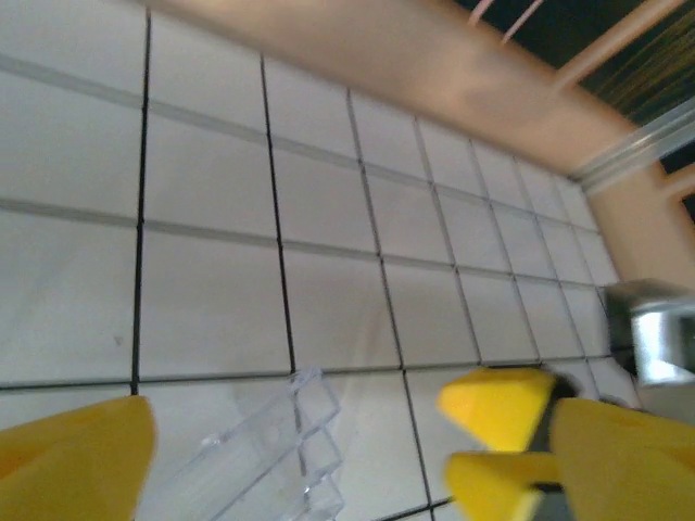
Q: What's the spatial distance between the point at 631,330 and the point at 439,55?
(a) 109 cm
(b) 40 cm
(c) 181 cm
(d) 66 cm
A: b
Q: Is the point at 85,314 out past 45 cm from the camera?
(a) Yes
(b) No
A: b
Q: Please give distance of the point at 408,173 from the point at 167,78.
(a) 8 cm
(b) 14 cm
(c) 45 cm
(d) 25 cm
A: d
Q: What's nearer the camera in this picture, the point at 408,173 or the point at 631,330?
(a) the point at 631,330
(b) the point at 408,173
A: a
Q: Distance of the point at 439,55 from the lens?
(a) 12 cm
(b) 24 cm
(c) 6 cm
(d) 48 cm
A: d
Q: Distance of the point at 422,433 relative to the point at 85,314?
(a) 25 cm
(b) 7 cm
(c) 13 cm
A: a
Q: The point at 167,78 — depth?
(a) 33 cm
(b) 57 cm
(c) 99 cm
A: a
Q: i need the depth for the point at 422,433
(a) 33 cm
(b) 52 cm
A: a
